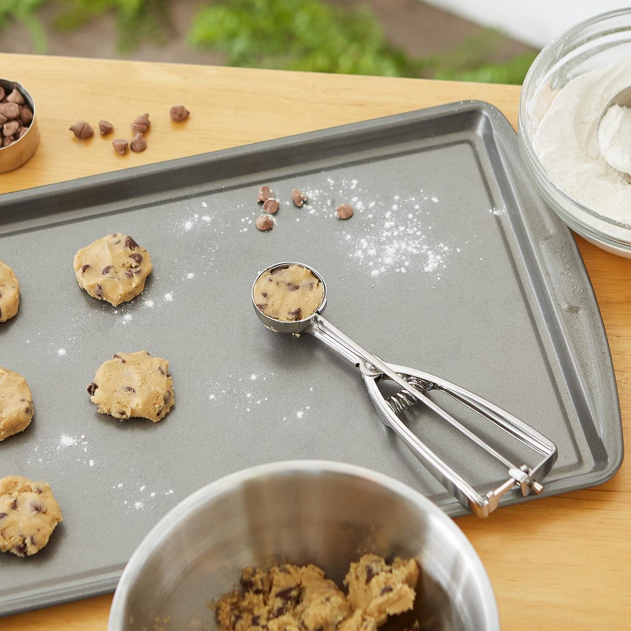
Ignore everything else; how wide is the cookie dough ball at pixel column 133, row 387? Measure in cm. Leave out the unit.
5.0
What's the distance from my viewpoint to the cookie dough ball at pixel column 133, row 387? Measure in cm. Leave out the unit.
60.4
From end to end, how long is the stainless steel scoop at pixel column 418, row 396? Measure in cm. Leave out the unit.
20.1
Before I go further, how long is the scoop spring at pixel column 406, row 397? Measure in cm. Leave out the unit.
2.7
